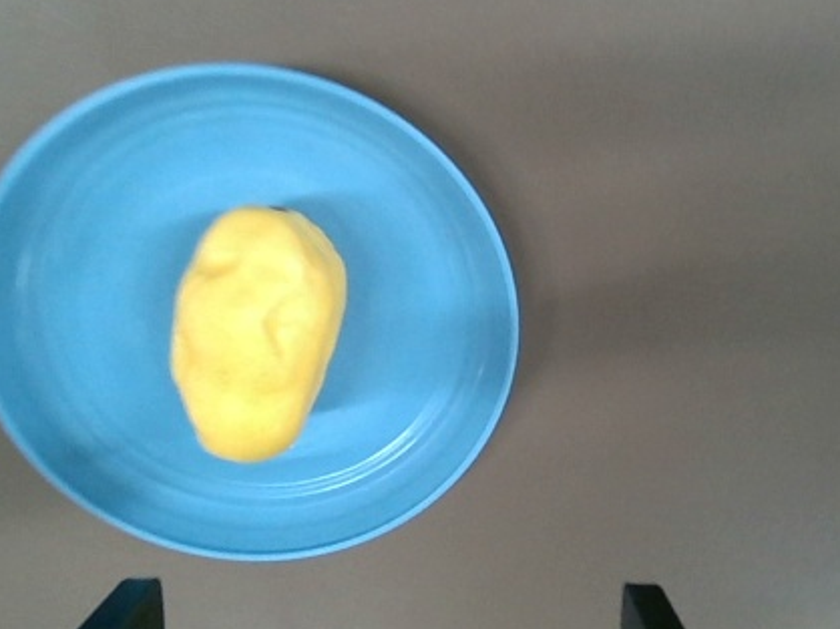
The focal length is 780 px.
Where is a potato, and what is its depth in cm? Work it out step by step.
Pixel: (260, 334)
Edges: (222, 456), (284, 209)
Apparent size = sqrt((284 - 222)**2 + (456 - 209)**2) = 255 px
Real size ~ 8.6 cm
Depth = focal length * real size / apparent size = 780 * 8.6 / 255 = 26.3 cm
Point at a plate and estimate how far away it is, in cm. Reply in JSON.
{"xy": [67, 195], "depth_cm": 27.7}
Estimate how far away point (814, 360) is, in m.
0.337
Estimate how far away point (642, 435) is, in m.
0.344
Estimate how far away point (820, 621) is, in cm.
39.4
